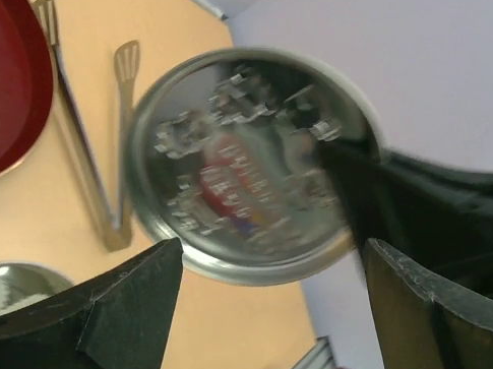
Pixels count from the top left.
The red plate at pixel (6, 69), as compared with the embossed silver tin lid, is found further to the left in the image.
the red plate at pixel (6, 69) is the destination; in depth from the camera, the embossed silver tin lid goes farther
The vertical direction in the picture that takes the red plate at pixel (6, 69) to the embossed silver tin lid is down.
